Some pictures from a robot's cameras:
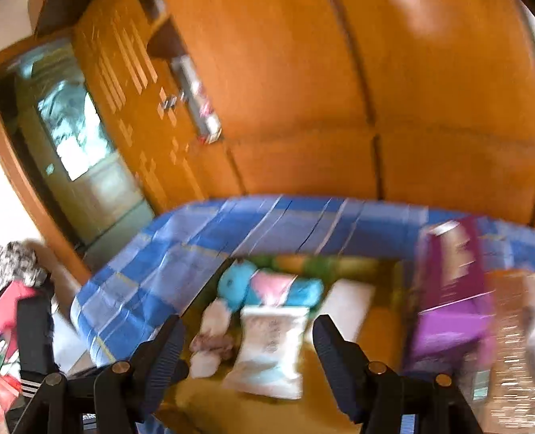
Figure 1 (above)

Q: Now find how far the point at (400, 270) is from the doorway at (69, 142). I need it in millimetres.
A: 3634 mm
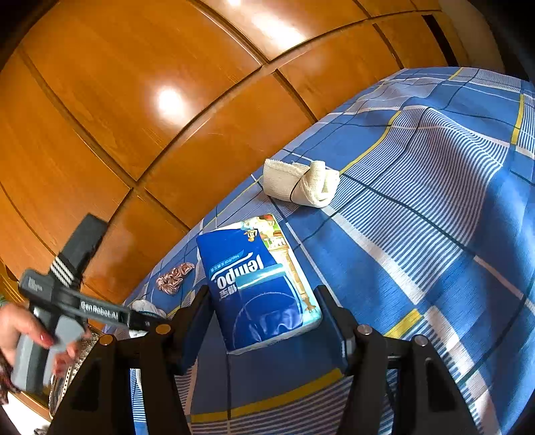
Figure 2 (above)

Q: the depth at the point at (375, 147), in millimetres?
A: 189 mm
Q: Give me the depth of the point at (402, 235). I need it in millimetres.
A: 111 mm
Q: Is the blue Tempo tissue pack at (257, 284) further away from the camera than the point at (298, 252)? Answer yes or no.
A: No
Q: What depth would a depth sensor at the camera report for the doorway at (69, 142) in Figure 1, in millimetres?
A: 2368 mm
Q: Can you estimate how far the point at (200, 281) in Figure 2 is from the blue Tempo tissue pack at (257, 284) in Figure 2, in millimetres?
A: 159 mm
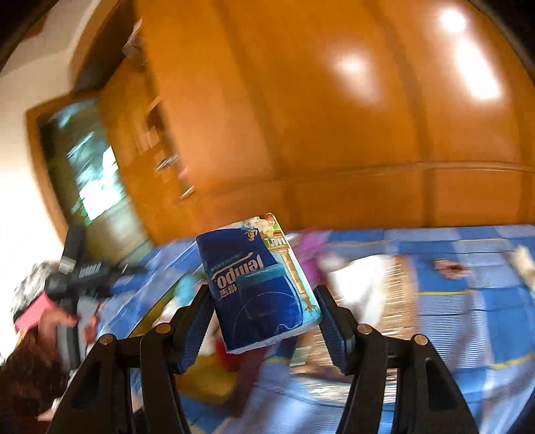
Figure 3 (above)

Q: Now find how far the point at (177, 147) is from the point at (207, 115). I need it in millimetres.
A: 200 mm
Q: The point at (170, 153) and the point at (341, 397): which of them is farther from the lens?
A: The point at (170, 153)
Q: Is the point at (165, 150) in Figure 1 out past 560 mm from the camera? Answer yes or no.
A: Yes
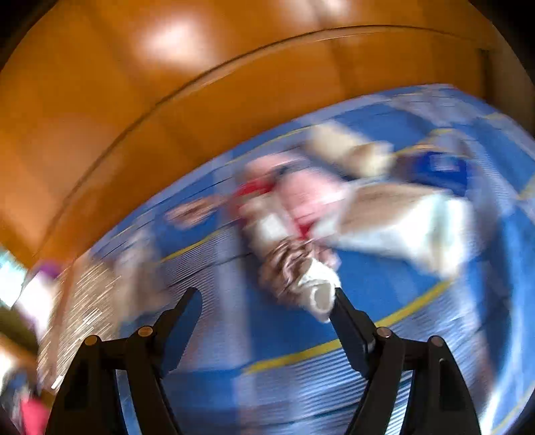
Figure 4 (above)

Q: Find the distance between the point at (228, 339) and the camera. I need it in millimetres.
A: 155 mm
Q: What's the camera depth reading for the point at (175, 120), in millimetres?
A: 333 mm
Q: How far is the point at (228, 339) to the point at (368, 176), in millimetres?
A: 209 mm
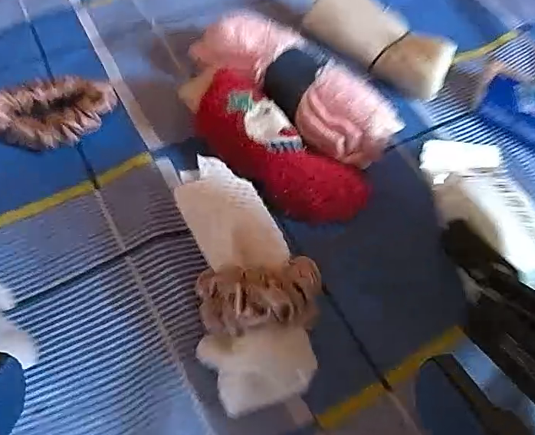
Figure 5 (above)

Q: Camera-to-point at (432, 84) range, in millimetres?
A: 285 mm
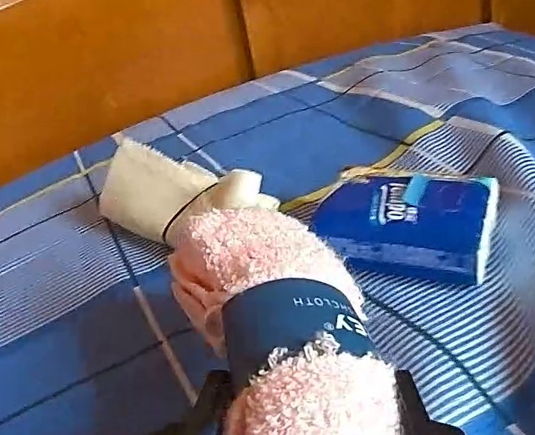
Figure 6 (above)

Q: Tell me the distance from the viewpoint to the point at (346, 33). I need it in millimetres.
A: 516 mm
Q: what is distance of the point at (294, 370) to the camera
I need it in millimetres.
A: 96 mm
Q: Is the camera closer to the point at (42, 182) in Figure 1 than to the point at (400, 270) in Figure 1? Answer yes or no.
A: No
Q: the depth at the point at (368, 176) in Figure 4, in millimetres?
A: 193 mm
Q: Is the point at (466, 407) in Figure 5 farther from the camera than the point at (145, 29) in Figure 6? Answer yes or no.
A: No
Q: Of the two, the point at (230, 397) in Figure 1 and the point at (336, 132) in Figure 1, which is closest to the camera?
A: The point at (230, 397) in Figure 1
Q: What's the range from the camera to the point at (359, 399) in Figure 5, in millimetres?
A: 192 mm
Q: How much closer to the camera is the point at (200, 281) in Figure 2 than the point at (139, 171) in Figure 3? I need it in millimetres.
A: 1206 mm
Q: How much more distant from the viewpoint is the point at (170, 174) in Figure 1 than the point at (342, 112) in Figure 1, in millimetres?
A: 1048 mm
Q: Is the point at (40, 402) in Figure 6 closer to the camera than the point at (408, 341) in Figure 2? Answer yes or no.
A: No
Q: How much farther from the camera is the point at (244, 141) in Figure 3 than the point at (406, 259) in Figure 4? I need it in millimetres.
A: 412 mm
